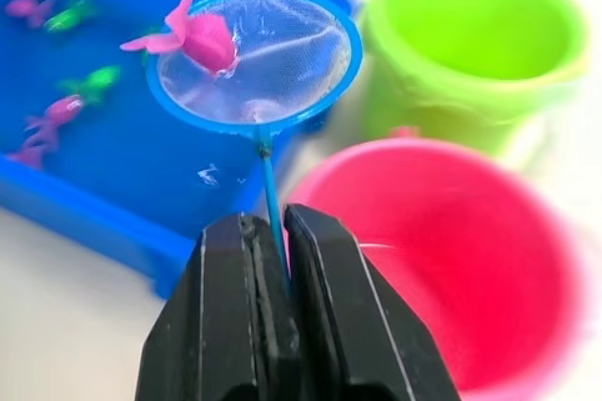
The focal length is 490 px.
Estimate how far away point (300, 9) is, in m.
0.185
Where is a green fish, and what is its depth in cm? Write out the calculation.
Pixel: (83, 8)
Edges: (47, 29), (92, 4)
Apparent size = √((92 - 47)² + (29 - 4)²) = 51 px
True size ≈ 4.0 cm
Depth = focal length × true size / apparent size = 490 × 4.0 / 51 = 38.4 cm
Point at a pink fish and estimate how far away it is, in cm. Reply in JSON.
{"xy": [202, 35], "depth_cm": 17.8}
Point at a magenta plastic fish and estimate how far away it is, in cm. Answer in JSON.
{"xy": [63, 110], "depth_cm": 31.6}
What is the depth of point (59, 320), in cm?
27.0
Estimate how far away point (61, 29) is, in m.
0.375
